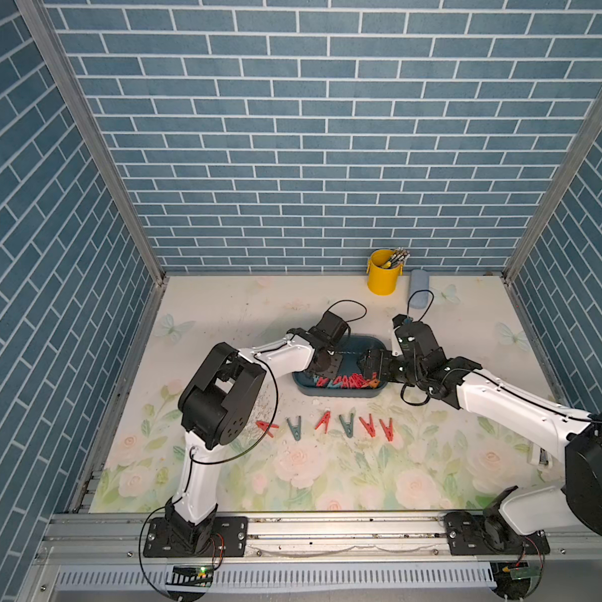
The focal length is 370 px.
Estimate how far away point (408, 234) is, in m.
1.148
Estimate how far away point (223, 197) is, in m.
1.043
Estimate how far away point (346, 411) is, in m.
0.932
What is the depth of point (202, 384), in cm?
55.2
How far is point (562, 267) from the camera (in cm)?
100.9
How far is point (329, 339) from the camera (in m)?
0.794
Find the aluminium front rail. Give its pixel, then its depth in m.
(64, 539), 0.761 m
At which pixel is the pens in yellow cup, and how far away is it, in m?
(397, 259), 1.054 m
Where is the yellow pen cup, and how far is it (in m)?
(383, 279), 1.148 m
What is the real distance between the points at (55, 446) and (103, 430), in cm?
16.1
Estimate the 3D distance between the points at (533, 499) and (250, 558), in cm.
53.4
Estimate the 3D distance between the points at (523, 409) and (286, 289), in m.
0.822
